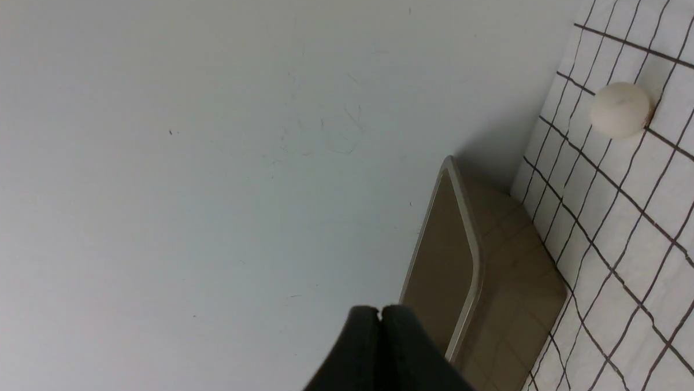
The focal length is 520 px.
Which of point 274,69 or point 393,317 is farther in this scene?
point 274,69

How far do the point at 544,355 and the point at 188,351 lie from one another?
0.501 m

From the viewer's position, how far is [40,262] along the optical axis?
68.3 centimetres

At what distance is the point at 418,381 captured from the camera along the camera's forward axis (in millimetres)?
82

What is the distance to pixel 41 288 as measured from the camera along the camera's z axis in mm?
704

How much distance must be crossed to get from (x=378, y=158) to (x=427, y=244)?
4.89 inches

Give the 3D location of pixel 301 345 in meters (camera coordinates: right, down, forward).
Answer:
(-0.065, 0.213, 0.743)

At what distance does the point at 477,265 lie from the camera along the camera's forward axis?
40.8 cm

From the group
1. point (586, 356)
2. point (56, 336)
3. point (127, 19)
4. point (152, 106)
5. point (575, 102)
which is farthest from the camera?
point (56, 336)

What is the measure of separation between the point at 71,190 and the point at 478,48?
1.611 feet

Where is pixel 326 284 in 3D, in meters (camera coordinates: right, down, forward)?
(-0.027, 0.119, 0.693)

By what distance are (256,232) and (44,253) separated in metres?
0.272

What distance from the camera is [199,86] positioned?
0.571m

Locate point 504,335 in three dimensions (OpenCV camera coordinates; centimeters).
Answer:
(13.7, 12.2, 45.1)

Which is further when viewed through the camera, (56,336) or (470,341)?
(56,336)

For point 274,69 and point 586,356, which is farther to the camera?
point 274,69

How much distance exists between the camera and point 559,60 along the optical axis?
0.547m

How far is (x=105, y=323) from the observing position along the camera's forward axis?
73.0cm

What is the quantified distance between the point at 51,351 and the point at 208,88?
471 millimetres

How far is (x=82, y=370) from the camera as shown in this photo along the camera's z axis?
0.775 meters

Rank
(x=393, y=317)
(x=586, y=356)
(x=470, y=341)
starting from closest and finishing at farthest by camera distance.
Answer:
1. (x=393, y=317)
2. (x=586, y=356)
3. (x=470, y=341)

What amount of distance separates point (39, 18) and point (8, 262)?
32.5 centimetres

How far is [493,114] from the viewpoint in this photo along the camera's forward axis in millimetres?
577
